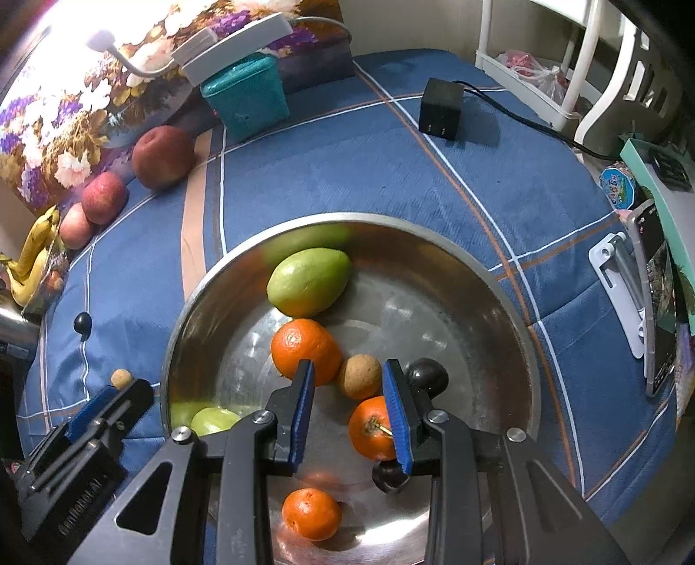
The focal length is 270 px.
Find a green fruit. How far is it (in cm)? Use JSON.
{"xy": [309, 279], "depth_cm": 15.0}
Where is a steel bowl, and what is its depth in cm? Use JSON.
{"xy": [416, 297], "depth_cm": 16.8}
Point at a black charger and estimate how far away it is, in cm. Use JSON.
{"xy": [442, 98], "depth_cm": 18.0}
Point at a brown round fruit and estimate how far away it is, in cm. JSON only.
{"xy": [165, 154], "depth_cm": 20.5}
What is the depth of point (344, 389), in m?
0.142
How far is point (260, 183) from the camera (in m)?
0.216
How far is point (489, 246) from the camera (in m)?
0.171
